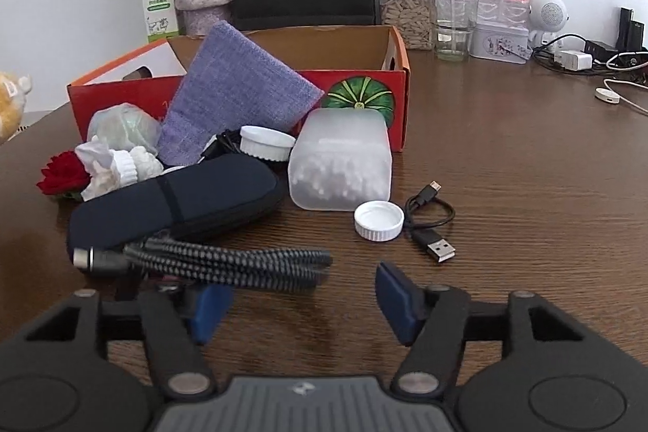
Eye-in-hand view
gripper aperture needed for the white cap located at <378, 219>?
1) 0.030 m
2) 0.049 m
1

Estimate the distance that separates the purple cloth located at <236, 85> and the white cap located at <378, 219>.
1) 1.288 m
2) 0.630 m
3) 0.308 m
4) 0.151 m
4

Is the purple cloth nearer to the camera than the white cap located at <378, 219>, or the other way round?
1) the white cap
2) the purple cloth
1

